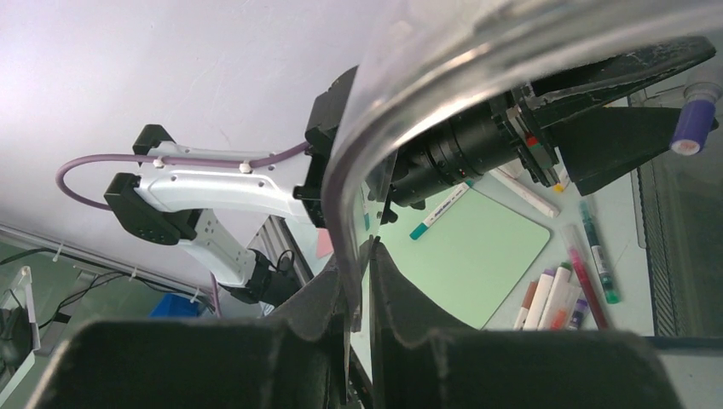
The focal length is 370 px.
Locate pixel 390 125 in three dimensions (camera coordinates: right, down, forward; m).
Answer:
(0.005, -0.016, 0.073)

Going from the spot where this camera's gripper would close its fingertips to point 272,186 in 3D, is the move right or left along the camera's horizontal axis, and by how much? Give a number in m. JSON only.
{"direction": "left", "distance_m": 0.084}

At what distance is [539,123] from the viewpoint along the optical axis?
8.73 inches

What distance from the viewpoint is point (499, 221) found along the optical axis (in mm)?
478

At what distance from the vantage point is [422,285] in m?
0.52

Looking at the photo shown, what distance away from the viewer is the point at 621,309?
0.34m

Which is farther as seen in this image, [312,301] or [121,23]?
[121,23]

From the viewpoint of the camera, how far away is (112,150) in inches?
31.09

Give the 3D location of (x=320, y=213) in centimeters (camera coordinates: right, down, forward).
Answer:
(-4.1, 0.8, 33.8)

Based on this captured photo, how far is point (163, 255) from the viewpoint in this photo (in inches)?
37.11

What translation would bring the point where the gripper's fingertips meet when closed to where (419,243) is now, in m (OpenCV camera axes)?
(0.084, 0.042, 0.412)

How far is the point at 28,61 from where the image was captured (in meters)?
0.68

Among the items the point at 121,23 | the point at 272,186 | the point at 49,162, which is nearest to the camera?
the point at 272,186

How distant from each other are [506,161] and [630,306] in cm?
20.7

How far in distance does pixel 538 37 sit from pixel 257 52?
86.6 centimetres

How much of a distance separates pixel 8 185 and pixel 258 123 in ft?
1.70

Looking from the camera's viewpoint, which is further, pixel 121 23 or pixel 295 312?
pixel 121 23

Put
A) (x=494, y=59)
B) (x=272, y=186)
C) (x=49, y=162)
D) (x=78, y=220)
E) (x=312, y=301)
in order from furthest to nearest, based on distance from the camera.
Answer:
(x=78, y=220)
(x=49, y=162)
(x=272, y=186)
(x=312, y=301)
(x=494, y=59)

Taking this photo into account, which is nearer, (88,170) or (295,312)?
(295,312)

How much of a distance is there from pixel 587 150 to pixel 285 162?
0.25 meters

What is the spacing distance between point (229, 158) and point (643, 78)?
0.33m

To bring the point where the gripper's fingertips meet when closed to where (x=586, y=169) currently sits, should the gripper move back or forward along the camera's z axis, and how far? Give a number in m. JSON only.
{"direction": "forward", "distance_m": 0.096}

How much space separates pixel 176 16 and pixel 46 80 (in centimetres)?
27.2

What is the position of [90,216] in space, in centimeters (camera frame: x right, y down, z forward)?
(-62.5, 2.6, 83.0)

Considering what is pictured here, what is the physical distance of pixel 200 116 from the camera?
0.83 metres

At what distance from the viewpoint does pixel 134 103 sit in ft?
2.52

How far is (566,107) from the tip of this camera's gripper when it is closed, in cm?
15.1
